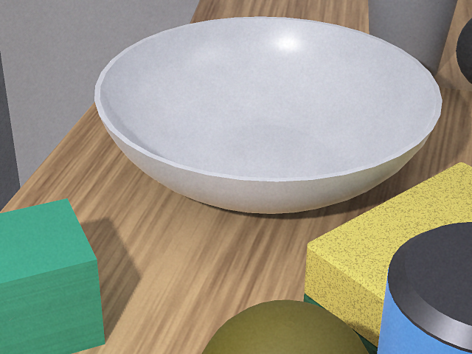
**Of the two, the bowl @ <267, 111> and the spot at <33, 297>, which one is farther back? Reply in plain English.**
It would be the bowl @ <267, 111>.

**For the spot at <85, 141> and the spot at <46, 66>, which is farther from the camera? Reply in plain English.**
The spot at <46, 66> lies farther out.

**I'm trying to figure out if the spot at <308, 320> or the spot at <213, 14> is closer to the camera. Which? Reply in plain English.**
The spot at <308, 320> is the nearer one.

